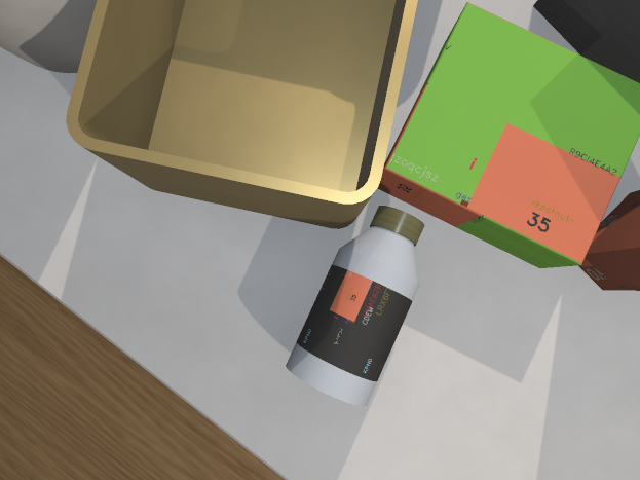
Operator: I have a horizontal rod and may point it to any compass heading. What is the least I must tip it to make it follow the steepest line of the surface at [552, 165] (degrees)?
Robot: roughly 0°
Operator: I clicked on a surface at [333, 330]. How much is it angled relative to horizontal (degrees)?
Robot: roughly 25°
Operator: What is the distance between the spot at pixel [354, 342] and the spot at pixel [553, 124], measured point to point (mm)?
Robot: roughly 167mm
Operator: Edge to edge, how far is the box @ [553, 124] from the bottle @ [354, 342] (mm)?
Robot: roughly 15mm
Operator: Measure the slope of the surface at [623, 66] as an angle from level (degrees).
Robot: roughly 90°
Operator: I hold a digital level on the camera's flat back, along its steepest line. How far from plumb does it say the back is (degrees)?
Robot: roughly 84°
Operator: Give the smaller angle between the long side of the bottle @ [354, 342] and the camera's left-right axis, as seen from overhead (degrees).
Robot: roughly 65°
